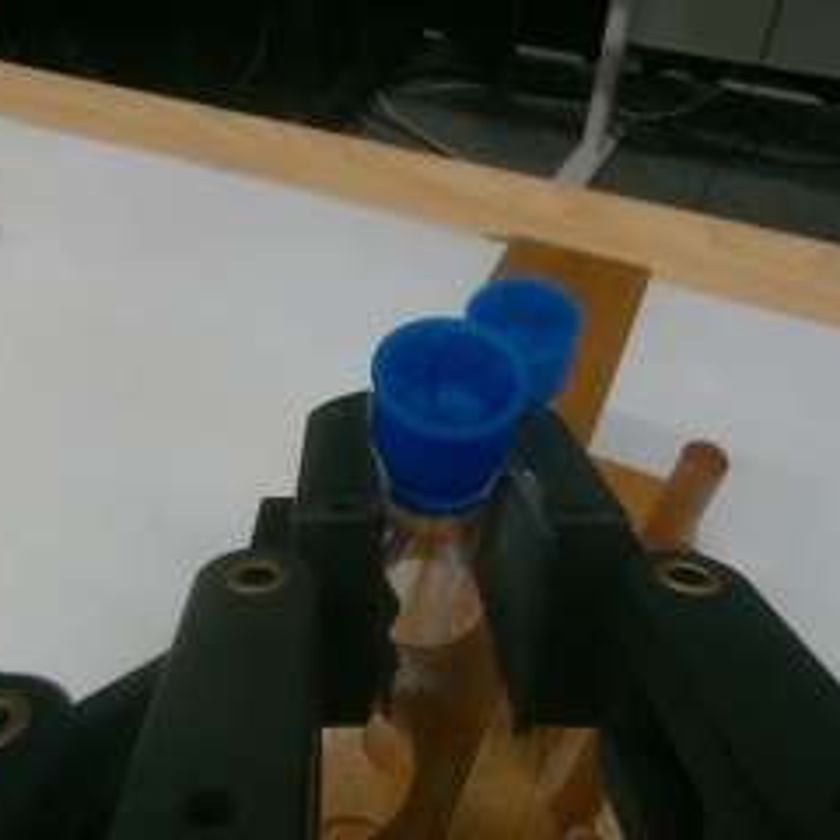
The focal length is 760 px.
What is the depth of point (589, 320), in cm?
16.9
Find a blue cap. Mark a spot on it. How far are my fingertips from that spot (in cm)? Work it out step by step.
Where the fingertips would meet: pixel (412, 463), depth ≈ 11.2 cm
Blue cap: pixel (526, 306), depth ≈ 8.9 cm
Forward = object depth - fingertip depth = 8.9 - 11.2 = -2.3 cm
Right of the fingertips ≈ 1.2 cm
Down from the fingertips ≈ -2.0 cm
Straight-line distance = √(forward² + right² + down²) = √((-2.3)² + 1.2² + (-2.0)²) = 3.3 cm
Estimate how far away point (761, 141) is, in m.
1.690
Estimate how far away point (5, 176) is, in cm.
39.3
